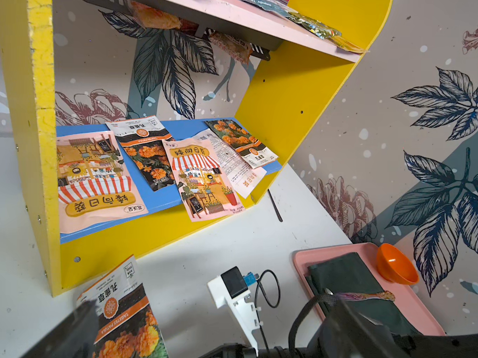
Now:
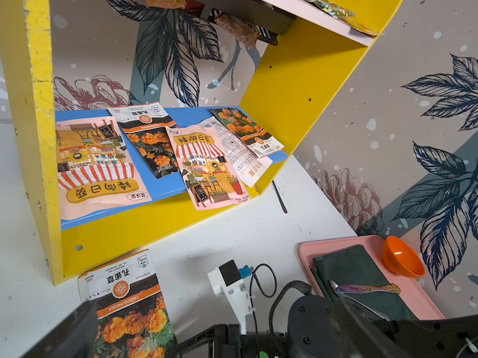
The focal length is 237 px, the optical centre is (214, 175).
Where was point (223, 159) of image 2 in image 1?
[218, 171]
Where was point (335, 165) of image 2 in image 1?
[329, 173]
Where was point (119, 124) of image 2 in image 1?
[117, 138]
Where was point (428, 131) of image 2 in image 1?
[417, 141]
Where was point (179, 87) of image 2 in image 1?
[176, 99]
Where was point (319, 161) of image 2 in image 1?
[314, 169]
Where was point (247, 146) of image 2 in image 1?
[242, 157]
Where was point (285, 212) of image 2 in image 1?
[280, 221]
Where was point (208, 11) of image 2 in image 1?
[203, 29]
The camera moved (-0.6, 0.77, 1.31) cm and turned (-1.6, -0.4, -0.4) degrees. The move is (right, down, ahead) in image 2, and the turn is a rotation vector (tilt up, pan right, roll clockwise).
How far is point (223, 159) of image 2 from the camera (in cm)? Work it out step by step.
In image 1: (218, 171)
Lens distortion: small
Without the rotation = (218, 171) rotated by (1.6, 0.4, 0.4) degrees = (220, 164)
Shift in y = 164 - 159 = 5 px, too small to triangulate
Estimated depth ≈ 45.5 cm
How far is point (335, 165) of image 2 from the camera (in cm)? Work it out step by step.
In image 1: (329, 173)
Lens distortion: small
Without the rotation = (329, 173) rotated by (1.6, 0.4, 0.4) degrees = (331, 167)
Shift in x = 331 - 335 = -4 px, too small to triangulate
Estimated depth ≈ 86.5 cm
